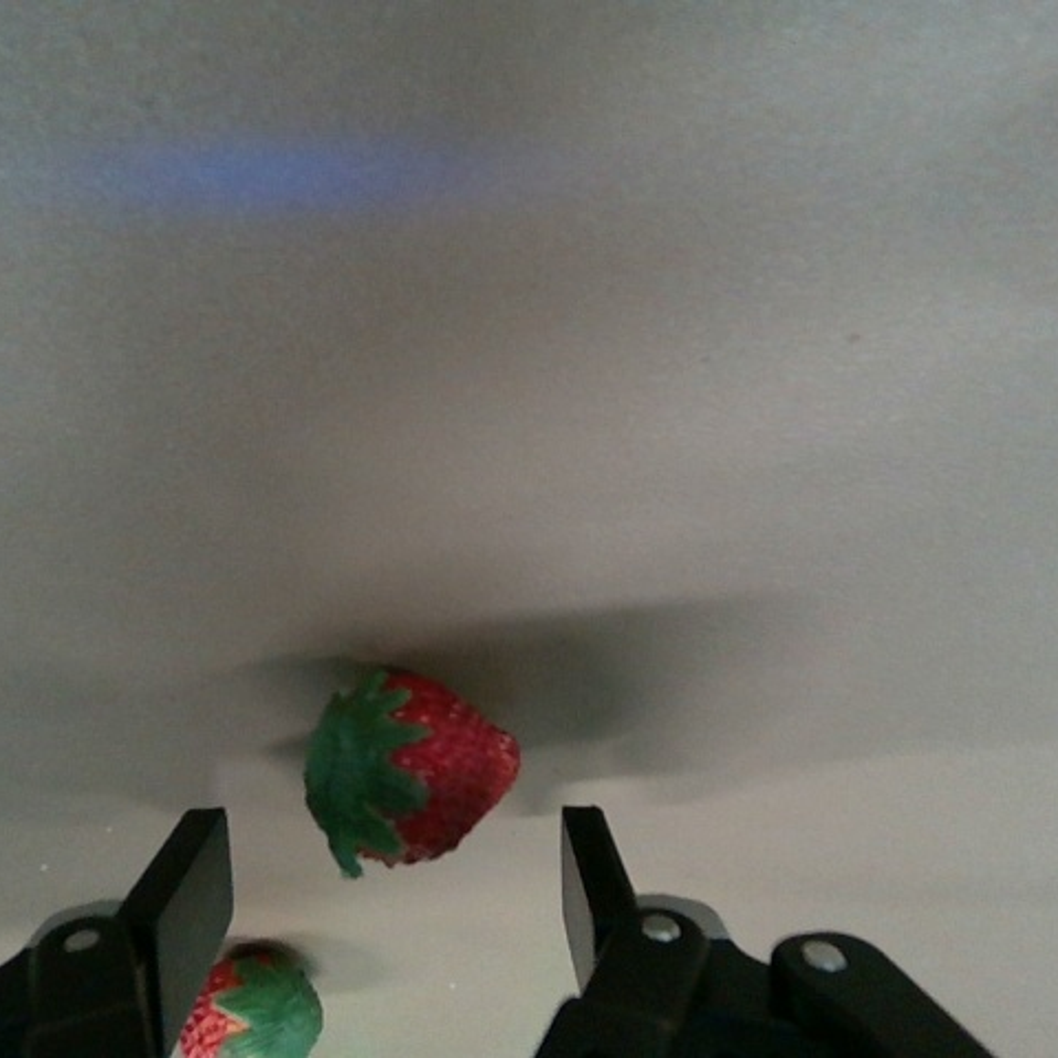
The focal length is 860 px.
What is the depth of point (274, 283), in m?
0.107
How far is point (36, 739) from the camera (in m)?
0.163
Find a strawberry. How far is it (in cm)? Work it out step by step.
Pixel: (408, 770)
Endpoints: (328, 844), (461, 699)
Size in pixels = √((461 − 328)² + (844 − 699)²) = 197 px
Actual size ≈ 3.3 cm
Depth = focal length × actual size / size in pixels = 860 × 3.3 / 197 = 14.4 cm
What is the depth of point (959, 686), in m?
0.150
